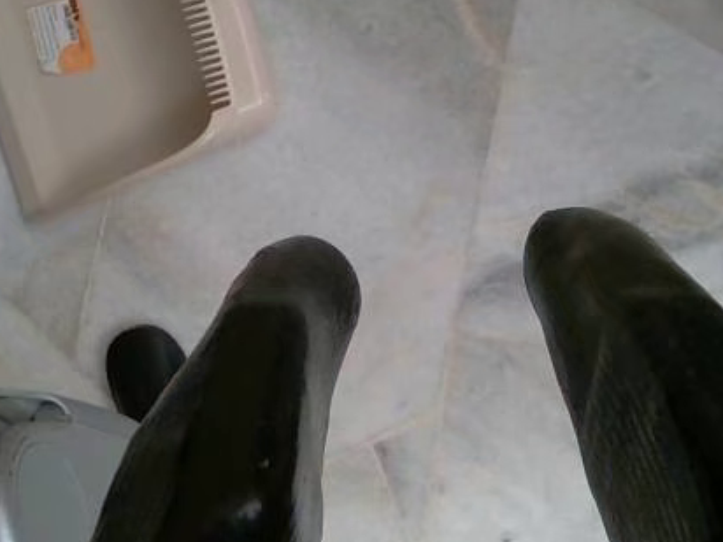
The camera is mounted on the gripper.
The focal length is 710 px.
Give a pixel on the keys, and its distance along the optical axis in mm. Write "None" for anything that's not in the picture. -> None
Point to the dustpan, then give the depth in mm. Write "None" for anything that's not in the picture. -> (106,21), 595 millimetres
